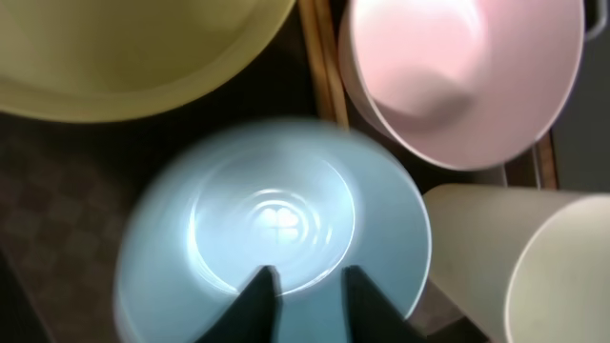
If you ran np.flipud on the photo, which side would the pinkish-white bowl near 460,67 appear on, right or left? right
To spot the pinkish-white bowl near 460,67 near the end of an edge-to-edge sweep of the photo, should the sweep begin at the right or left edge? left
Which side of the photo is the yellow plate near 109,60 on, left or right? left
